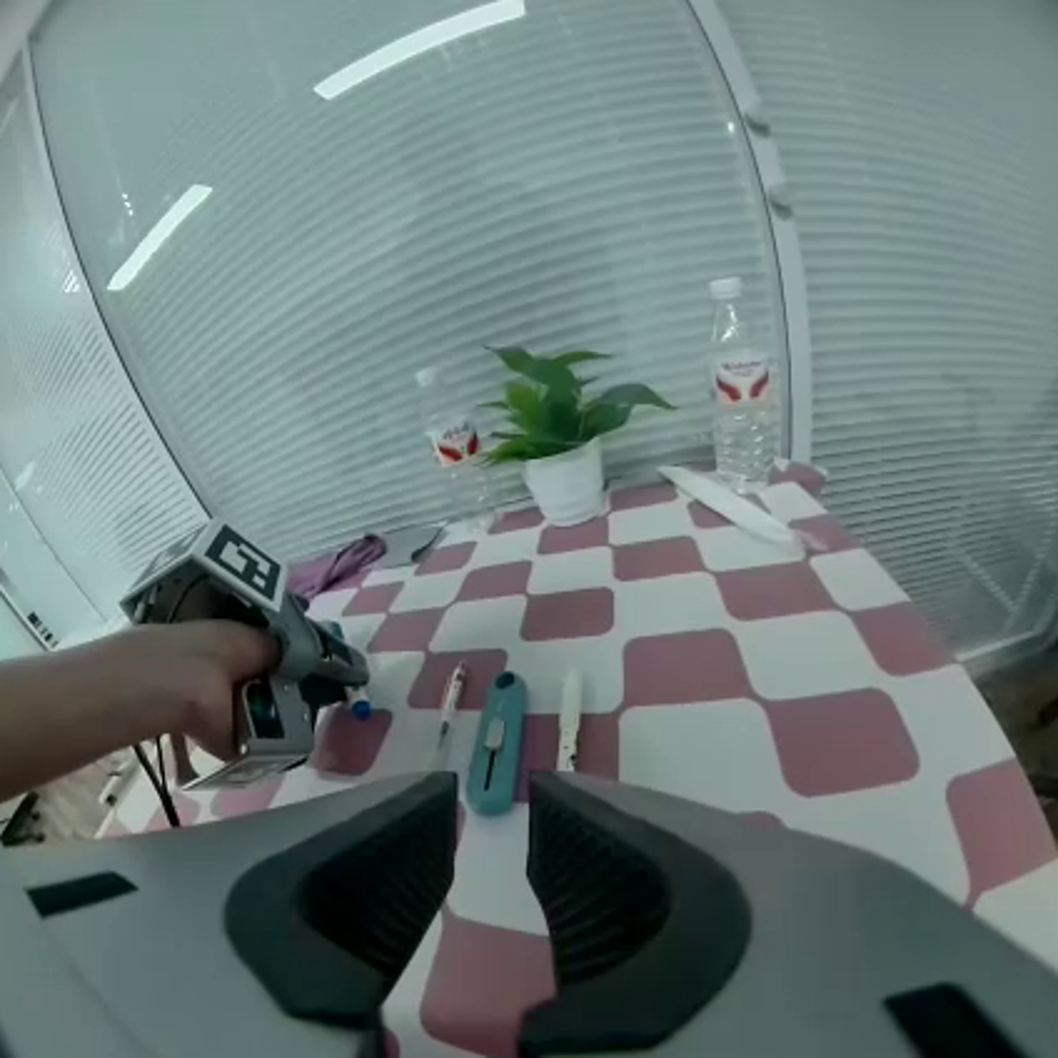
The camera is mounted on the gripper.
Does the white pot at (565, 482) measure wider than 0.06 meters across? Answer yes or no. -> Yes
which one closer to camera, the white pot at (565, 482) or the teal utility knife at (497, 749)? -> The teal utility knife
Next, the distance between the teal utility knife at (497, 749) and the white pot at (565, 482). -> 30.3 centimeters
